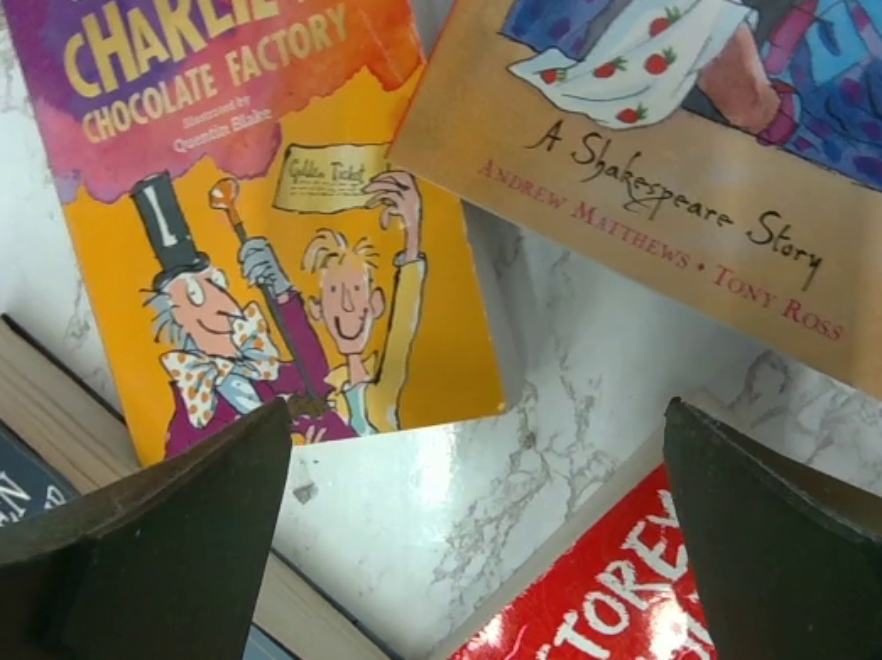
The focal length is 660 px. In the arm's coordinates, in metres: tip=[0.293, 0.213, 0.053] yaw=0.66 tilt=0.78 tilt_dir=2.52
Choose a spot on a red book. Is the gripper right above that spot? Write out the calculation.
Red book: pixel (600, 647)
Where the gripper would land: (495, 400)
Gap right in the image ≈ 0.027 m
Gap up in the image ≈ -0.066 m
Image right, in the arm's axes = (cos(yaw), sin(yaw)) = (cos(0.66), sin(0.66)) = (0.790, 0.613)
Image up, in the arm's axes = (-sin(yaw), cos(yaw)) = (-0.613, 0.790)
Move = gap right × image right + gap up × image up = 0.027 × (0.790, 0.613) + (-0.066) × (-0.613, 0.790) = (0.062, -0.036) m
Target = tip + move = (0.293, 0.213) + (0.062, -0.036) = (0.355, 0.177) m
Length of the move = √(0.062² + (-0.036)²) = 0.072 m
Lined up (within 0.02 m)? 0.072 ≥ 0.02, so no
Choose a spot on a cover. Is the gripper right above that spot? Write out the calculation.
Cover: pixel (754, 113)
Where the gripper would land: (495, 400)
Gap right in the image ≈ 0.057 m
Gap up in the image ≈ 0.067 m
Image right, in the arm's axes = (cos(yaw), sin(yaw)) = (cos(0.66), sin(0.66)) = (0.790, 0.613)
Image up, in the arm's axes = (-sin(yaw), cos(yaw)) = (-0.613, 0.790)
Move = gap right × image right + gap up × image up = 0.057 × (0.790, 0.613) + 0.067 × (-0.613, 0.790) = (0.004, 0.088) m
Target = tip + move = (0.293, 0.213) + (0.004, 0.088) = (0.297, 0.301) m
Length of the move = √(0.004² + 0.088²) = 0.088 m
Lined up (within 0.02 m)? 0.088 ≥ 0.02, so no
